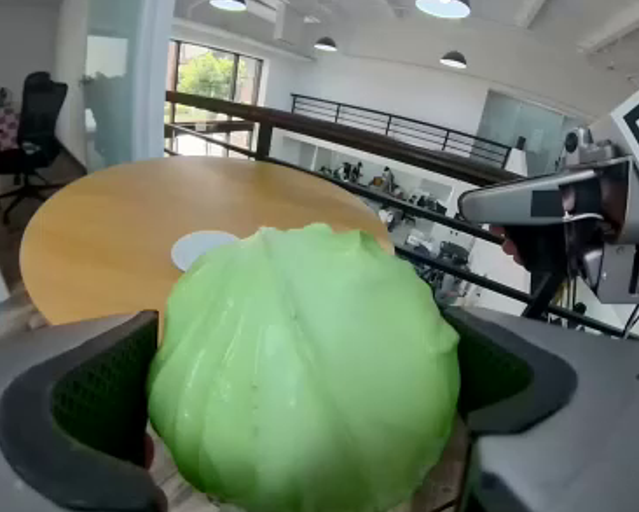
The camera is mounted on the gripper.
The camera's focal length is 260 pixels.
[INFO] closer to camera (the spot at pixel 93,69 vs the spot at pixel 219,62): the spot at pixel 93,69
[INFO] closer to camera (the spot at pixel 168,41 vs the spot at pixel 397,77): the spot at pixel 168,41
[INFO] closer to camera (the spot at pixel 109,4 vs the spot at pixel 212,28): the spot at pixel 109,4
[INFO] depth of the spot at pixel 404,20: 14.6 ft
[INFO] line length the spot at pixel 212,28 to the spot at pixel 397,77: 14.6 ft
